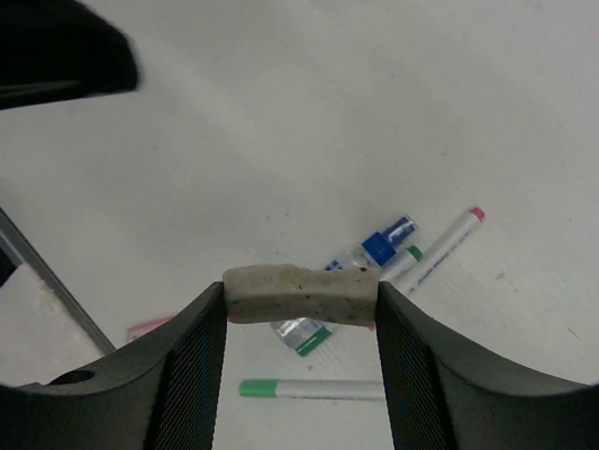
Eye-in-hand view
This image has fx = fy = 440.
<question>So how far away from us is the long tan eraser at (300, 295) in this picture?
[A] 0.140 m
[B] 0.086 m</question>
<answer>A</answer>
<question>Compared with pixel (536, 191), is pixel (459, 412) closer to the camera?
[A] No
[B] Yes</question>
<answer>B</answer>
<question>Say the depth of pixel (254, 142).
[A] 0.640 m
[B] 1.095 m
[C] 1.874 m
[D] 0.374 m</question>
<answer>D</answer>
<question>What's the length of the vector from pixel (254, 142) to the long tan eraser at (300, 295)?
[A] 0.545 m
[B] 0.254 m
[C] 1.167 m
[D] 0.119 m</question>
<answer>B</answer>
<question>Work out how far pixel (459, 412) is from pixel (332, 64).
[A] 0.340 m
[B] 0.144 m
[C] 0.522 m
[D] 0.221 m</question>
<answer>A</answer>
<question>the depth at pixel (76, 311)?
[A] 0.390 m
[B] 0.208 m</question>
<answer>A</answer>
